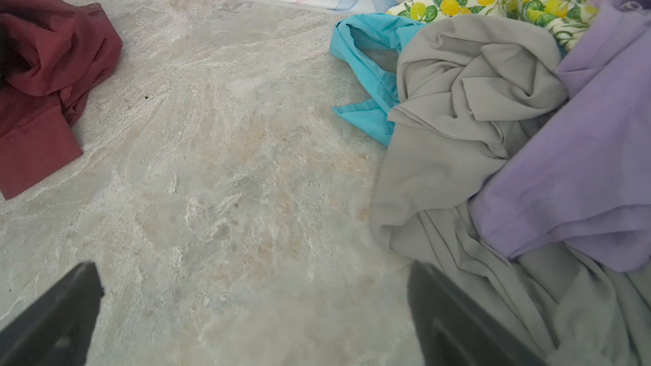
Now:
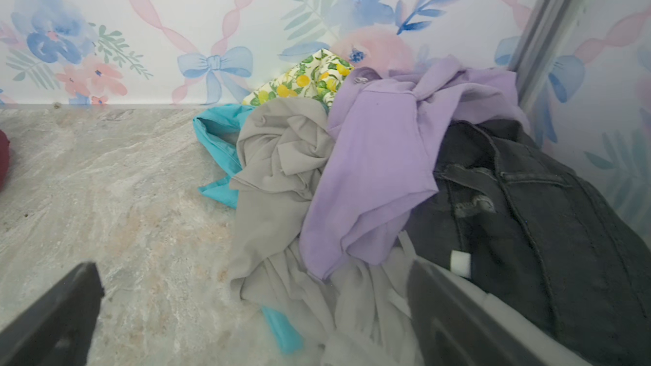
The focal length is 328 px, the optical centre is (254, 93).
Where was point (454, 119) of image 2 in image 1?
out of view
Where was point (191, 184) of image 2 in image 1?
[322, 101]
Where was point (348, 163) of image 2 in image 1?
[598, 128]
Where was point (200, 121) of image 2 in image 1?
[349, 28]
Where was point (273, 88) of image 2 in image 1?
[436, 2]
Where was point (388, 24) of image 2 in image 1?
out of view
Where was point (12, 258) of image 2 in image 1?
[136, 138]
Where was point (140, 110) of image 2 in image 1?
[260, 4]
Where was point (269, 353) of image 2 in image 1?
hidden
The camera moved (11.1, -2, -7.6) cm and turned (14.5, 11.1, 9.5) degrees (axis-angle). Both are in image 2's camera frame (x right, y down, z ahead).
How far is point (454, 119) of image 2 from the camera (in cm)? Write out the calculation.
Same point in image 1: out of view, so can't triangulate
Depth by eye ≈ 40.6 cm
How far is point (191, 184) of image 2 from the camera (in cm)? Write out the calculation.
Same point in image 1: (322, 101)
Lens distortion: small
Without the rotation = (322, 101) rotated by (-14.5, -11.1, -9.5) degrees = (266, 179)
Shift in x = 266 − 191 = 75 px
Pixels from centre = 266 − 254 = 12 px
Depth = (focal length × move right − pixels from centre × move ahead) ÷ shift = (328 × 11.1 − 12 × (-7.6)) ÷ 75 = (3640.8 − (-91.2)) ÷ 75 = 3732 ÷ 75 = 49.8 cm
